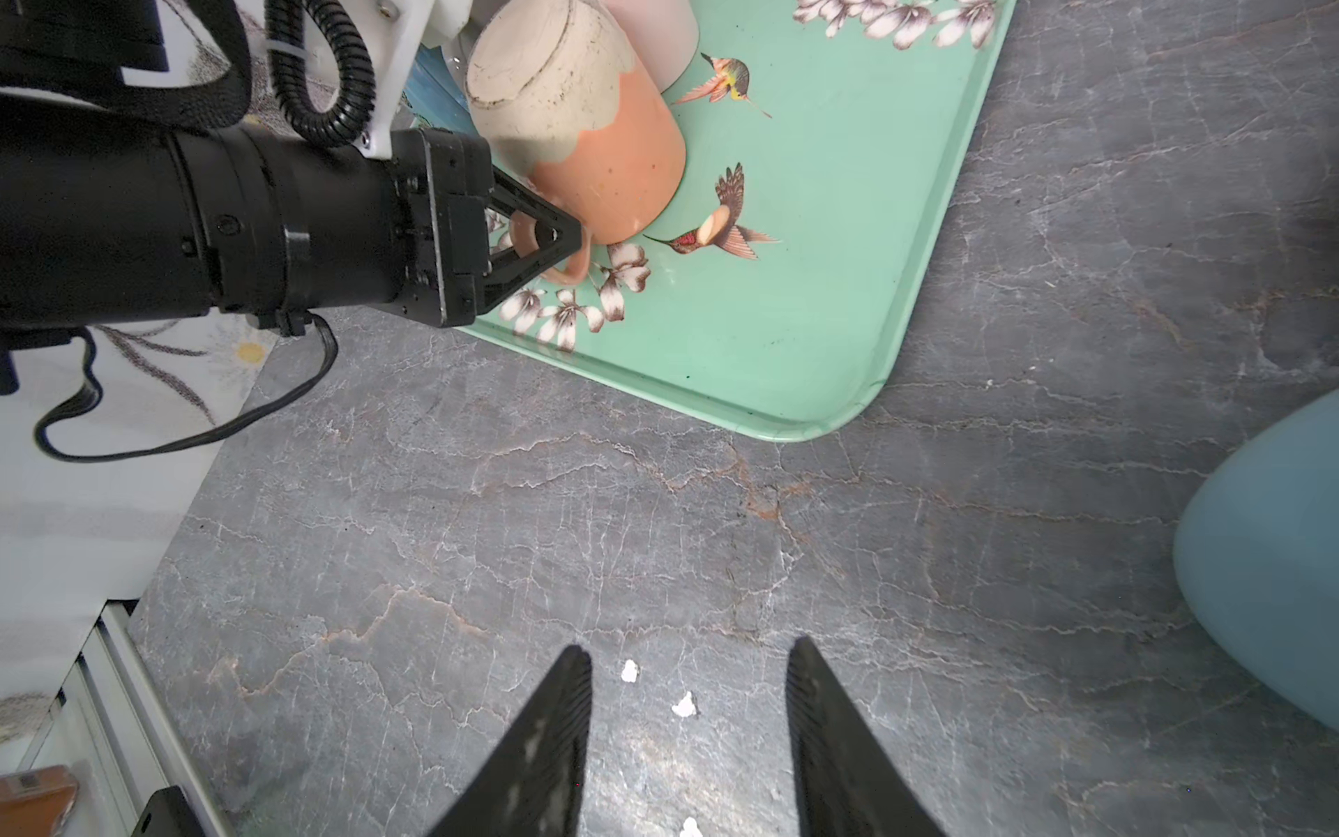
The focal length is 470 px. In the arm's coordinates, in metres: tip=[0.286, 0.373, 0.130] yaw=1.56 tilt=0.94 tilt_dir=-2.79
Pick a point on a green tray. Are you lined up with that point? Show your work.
Green tray: pixel (760, 347)
Spot straight below the gripper: (807, 640)
Gap right in the image ~ -0.007 m
Gap up in the image ~ 0.123 m
Image right, in the arm's axes = (cos(yaw), sin(yaw)) = (cos(1.56), sin(1.56)) = (0.011, 1.000)
Image up, in the arm's axes = (-sin(yaw), cos(yaw)) = (-1.000, 0.011)
Move = gap right * image right + gap up * image up = -0.007 * (0.011, 1.000) + 0.123 * (-1.000, 0.011) = (-0.123, -0.006) m
New position = tip + move = (0.286, 0.373) + (-0.123, -0.006) = (0.163, 0.367) m
Length of the move = sqrt((-0.123)**2 + (-0.006)**2) = 0.123 m
Lined up (within 0.02 m)? 0.123 >= 0.02, so no
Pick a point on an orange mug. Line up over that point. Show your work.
Orange mug: pixel (569, 111)
Spot straight below the gripper: (807, 640)
Gap right in the image ~ -0.070 m
Gap up in the image ~ 0.217 m
Image right, in the arm's axes = (cos(yaw), sin(yaw)) = (cos(1.56), sin(1.56)) = (0.011, 1.000)
Image up, in the arm's axes = (-sin(yaw), cos(yaw)) = (-1.000, 0.011)
Move = gap right * image right + gap up * image up = -0.070 * (0.011, 1.000) + 0.217 * (-1.000, 0.011) = (-0.218, -0.068) m
New position = tip + move = (0.286, 0.373) + (-0.218, -0.068) = (0.068, 0.305) m
Length of the move = sqrt((-0.218)**2 + (-0.068)**2) = 0.228 m
Lined up before moving (within 0.02 m)? 0.228 >= 0.02, so no
